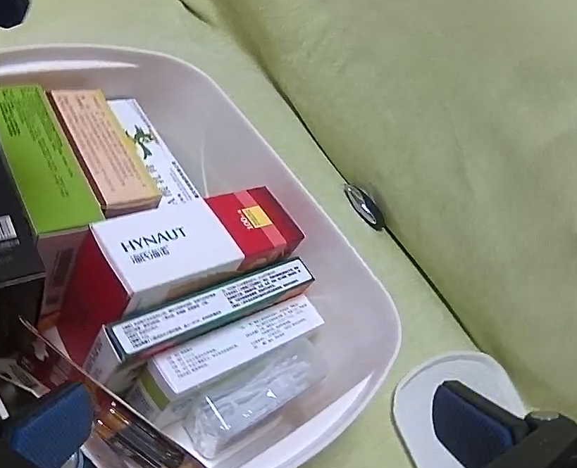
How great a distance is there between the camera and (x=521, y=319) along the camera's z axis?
549 millimetres

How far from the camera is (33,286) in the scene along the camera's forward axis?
0.23 metres

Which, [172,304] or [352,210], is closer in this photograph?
[172,304]

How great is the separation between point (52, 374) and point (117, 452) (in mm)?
60

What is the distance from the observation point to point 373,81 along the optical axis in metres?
0.63

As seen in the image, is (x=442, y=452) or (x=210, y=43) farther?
(x=210, y=43)

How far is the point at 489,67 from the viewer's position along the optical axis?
0.53 metres

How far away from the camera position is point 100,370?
245 millimetres

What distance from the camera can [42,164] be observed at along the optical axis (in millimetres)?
262

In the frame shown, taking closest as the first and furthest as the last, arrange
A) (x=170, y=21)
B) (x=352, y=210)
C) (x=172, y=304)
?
(x=172, y=304) < (x=352, y=210) < (x=170, y=21)

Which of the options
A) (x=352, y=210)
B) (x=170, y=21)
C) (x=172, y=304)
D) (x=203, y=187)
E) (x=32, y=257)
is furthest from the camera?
(x=170, y=21)

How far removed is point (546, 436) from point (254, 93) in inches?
26.48

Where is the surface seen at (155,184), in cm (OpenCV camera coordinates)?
(-8.0, -3.0, 31.0)

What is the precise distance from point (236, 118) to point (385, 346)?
0.19 metres

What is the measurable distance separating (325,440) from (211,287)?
0.10 meters

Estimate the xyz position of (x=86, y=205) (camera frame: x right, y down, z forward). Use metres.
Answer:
(-0.104, -0.015, 0.259)

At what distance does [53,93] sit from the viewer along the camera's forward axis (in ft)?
1.02

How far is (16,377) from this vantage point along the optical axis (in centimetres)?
24.5

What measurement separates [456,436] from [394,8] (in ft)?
1.93

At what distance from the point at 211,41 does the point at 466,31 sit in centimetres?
38.6

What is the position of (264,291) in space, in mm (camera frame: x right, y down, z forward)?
(-14, 33, 303)

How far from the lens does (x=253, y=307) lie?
297mm

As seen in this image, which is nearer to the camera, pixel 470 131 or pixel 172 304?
pixel 172 304
